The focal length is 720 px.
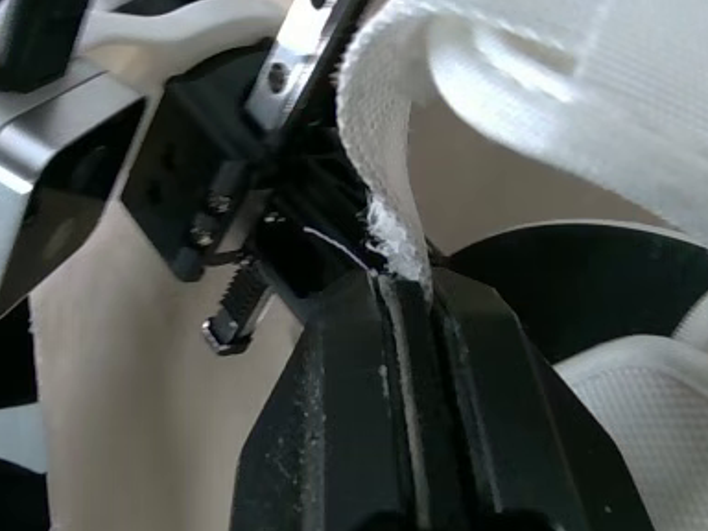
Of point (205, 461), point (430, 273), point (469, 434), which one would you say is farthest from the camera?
point (205, 461)

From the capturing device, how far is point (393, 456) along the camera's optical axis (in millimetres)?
59

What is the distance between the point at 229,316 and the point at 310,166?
0.177ft

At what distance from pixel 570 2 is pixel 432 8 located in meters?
0.014

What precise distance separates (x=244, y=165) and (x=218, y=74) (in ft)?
0.085

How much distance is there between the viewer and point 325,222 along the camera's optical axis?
154 mm

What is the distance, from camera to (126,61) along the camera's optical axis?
146 millimetres

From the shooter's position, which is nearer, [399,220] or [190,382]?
[399,220]

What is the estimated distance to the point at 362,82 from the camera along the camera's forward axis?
0.286ft

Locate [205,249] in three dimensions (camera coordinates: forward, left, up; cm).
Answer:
(16.0, 3.3, 0.4)

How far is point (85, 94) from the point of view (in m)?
0.130

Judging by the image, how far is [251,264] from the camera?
17.5 centimetres

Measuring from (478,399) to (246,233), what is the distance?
0.105 metres

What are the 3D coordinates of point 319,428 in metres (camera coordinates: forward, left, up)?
(0.062, 0.003, -0.014)

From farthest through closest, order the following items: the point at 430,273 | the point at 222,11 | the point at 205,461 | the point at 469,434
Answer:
the point at 205,461 → the point at 222,11 → the point at 430,273 → the point at 469,434

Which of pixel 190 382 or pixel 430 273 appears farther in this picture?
pixel 190 382

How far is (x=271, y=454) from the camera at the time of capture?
6.4cm

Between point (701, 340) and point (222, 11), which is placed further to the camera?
point (222, 11)

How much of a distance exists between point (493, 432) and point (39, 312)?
32.6cm

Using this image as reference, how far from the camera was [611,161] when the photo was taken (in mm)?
63

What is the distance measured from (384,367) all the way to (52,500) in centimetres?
26.6

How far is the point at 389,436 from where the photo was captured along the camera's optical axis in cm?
6.1

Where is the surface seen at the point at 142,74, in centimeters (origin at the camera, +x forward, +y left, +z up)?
(15.0, 4.5, 4.1)
